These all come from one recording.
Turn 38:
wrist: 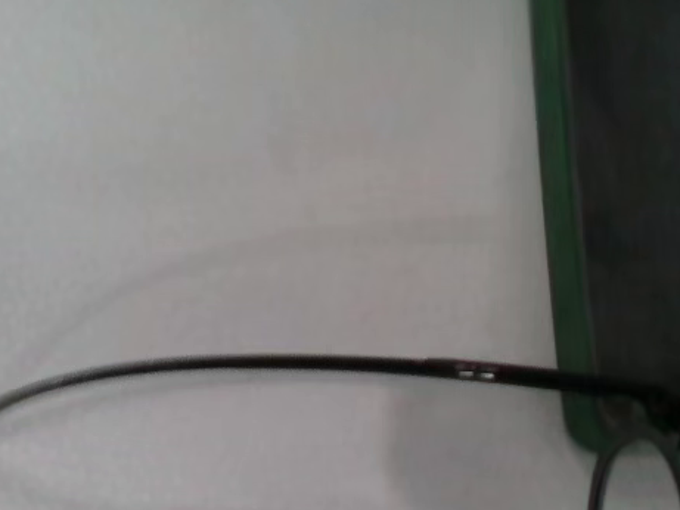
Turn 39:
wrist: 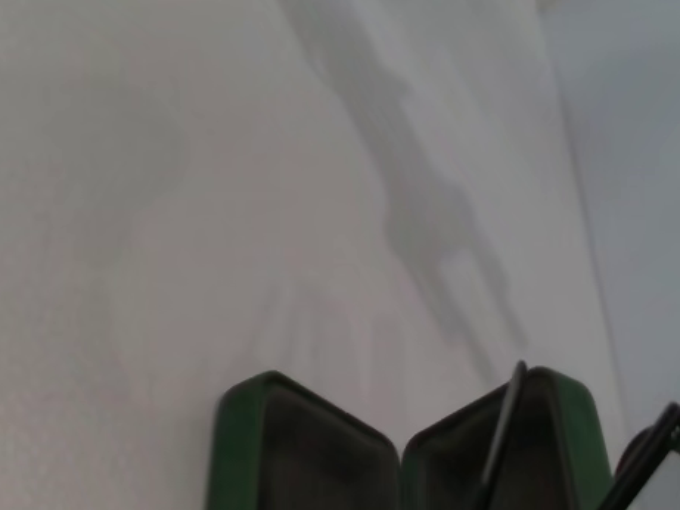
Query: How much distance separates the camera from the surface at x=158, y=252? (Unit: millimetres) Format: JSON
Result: {"estimate_mm": 248}
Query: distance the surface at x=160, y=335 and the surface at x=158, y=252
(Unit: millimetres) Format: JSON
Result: {"estimate_mm": 24}
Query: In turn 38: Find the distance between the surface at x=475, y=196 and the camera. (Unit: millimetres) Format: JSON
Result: {"estimate_mm": 244}
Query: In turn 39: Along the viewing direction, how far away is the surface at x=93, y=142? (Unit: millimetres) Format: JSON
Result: {"estimate_mm": 244}
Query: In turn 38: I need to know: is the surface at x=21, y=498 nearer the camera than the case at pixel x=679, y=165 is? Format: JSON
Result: {"estimate": true}
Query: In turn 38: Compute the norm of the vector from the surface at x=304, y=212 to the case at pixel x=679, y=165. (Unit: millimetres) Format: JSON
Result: {"estimate_mm": 105}
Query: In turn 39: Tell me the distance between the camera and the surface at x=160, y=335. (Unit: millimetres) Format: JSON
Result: {"estimate_mm": 239}
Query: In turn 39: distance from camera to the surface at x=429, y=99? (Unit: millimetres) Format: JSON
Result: {"estimate_mm": 429}
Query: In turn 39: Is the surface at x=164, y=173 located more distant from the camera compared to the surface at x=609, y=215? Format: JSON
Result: {"estimate": false}
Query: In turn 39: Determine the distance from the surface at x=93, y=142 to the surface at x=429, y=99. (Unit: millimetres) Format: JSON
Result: {"estimate_mm": 220}
